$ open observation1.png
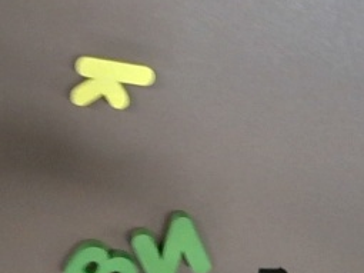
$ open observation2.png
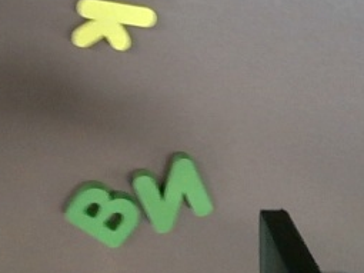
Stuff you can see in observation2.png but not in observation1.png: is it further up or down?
Down
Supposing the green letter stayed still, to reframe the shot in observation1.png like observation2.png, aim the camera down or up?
Down
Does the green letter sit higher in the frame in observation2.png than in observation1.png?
Yes
